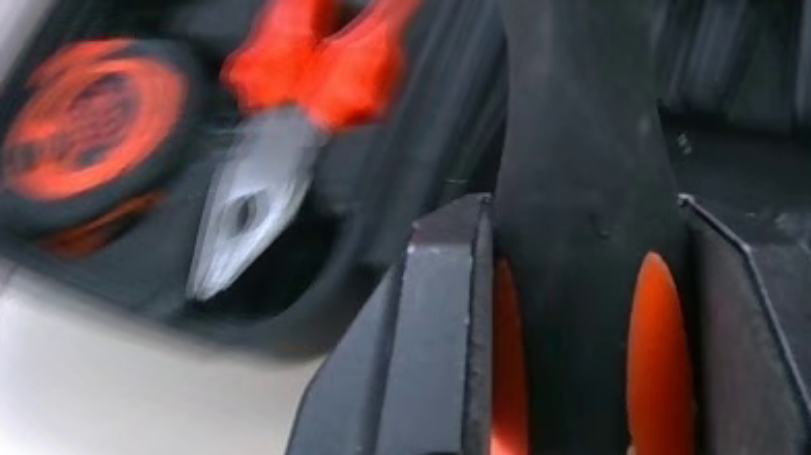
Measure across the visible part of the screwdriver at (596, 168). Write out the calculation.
Actual size: about 1.9 cm
Endpoints: (500, 174), (669, 165)
Size in pixels = sqrt((669 - 500)^2 + (174 - 165)^2) = 169 px
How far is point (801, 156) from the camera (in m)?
0.18
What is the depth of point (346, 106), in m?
0.20
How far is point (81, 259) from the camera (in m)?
0.21
